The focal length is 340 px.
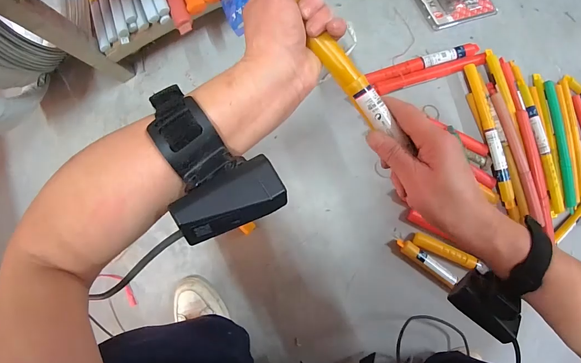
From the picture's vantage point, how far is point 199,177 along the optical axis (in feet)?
0.677

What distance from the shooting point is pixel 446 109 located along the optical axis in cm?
51.1

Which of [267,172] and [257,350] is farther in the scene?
[257,350]

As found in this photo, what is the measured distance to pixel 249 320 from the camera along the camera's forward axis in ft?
1.703

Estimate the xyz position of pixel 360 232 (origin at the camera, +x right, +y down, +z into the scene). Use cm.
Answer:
(10.6, 7.8, 51.1)

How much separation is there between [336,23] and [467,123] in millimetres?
385

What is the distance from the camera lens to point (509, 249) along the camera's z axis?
0.204 metres

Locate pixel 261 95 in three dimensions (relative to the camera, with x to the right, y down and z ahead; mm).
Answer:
(-19, -54, 211)

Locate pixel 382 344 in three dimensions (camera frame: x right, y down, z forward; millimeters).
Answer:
(147, 268, 498)

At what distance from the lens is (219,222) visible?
201 millimetres

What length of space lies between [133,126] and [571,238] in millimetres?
707

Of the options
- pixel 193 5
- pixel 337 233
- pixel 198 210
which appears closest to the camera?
pixel 198 210

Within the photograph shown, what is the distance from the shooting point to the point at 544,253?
19.5cm

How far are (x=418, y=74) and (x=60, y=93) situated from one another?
68.0 cm

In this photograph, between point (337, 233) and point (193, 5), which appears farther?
point (337, 233)

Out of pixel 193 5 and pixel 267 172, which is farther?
pixel 193 5

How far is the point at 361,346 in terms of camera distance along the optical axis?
1.648 feet

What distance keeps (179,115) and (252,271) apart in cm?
37.3

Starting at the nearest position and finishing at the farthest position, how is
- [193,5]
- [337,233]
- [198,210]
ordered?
[198,210]
[193,5]
[337,233]

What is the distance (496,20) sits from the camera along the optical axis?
515 mm

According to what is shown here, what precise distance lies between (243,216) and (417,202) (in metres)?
0.123

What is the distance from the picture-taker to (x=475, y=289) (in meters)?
0.230

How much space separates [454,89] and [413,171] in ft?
1.202
